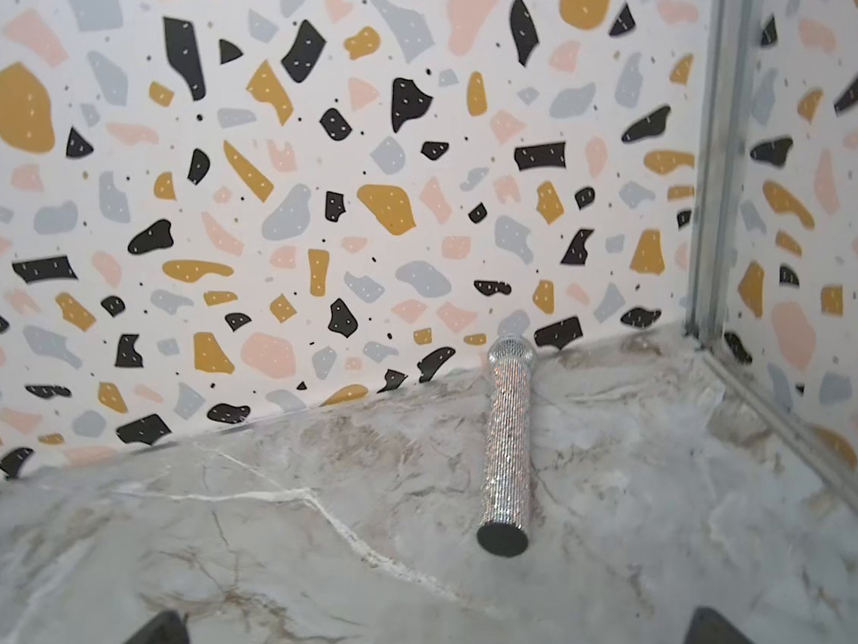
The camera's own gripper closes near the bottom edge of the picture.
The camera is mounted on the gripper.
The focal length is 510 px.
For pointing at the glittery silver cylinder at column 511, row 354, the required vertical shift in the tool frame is down.
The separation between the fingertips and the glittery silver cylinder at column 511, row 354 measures 0.42 m.
